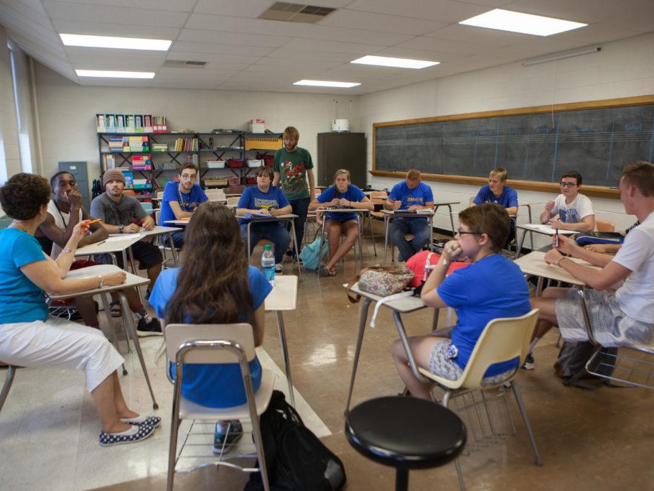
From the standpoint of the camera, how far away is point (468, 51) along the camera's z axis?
5476mm

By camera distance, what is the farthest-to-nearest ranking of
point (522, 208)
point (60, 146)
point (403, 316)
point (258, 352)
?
point (60, 146)
point (522, 208)
point (403, 316)
point (258, 352)

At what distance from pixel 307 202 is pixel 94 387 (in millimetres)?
3751

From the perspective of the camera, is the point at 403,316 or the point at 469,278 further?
the point at 403,316

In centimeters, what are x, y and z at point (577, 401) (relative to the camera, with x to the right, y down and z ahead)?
(136, 85, 249)

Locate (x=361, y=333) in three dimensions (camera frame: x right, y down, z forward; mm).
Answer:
(170, 436, 2252)

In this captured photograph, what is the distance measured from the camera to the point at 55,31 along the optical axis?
4.62m

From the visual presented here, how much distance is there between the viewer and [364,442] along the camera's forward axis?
3.21 ft

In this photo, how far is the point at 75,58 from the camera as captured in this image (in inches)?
230

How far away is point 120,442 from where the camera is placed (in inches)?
81.8

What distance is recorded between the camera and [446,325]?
354cm

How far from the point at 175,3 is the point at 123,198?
1.66m

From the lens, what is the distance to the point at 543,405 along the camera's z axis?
2440 mm

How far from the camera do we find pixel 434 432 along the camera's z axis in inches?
39.4

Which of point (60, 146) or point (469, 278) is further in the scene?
point (60, 146)

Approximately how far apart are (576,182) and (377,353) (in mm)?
2626

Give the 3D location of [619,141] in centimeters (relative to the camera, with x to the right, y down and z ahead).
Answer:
(320, -114, 502)

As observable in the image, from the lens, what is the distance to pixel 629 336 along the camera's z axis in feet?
7.12

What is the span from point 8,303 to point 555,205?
4444 millimetres

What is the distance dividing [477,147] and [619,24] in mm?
2687

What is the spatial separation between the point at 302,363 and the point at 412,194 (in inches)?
119

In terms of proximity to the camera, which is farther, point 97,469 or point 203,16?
point 203,16

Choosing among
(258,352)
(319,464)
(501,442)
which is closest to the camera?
(319,464)
